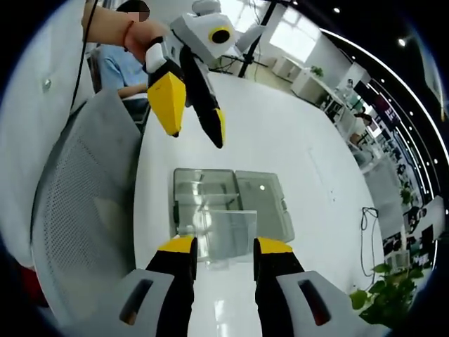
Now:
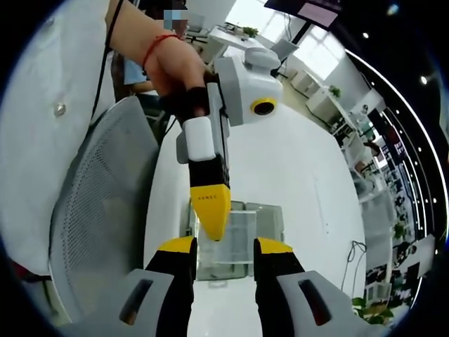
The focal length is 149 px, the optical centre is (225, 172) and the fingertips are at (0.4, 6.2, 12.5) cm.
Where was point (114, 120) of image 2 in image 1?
[96, 105]
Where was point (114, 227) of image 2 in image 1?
[100, 217]
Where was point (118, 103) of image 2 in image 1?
[98, 93]
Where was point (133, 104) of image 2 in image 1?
[112, 93]
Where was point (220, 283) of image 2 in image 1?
[221, 264]
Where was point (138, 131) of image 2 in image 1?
[119, 119]
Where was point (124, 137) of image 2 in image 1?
[106, 123]
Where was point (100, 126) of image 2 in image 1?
[82, 113]
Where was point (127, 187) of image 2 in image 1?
[112, 176]
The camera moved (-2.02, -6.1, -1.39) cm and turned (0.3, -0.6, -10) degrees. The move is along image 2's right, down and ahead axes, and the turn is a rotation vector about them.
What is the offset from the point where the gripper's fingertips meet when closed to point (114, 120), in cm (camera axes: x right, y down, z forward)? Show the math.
In image 1: (96, 105)
Lens distortion: too large to triangulate
Depth ≈ 18.1 cm
Right of the camera ≈ -17.8 cm
Down from the camera ≈ -8.3 cm
From the fingertips = (right, down, depth) - fingertips = (-17.8, -8.3, 18.1) - (0.4, 6.2, 12.5) = (-18.2, -14.5, 5.6) cm
Would closing now pinch that exact spot? no
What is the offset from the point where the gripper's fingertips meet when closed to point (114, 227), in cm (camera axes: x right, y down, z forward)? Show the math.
In image 1: (100, 217)
Lens distortion: too large to triangulate
Depth ≈ 19.0 cm
Right of the camera ≈ -19.1 cm
Down from the camera ≈ 9.5 cm
From the fingertips = (right, down, depth) - fingertips = (-19.1, 9.5, 19.0) - (0.4, 6.2, 12.5) = (-19.5, 3.3, 6.5) cm
Would closing now pinch that exact spot? no
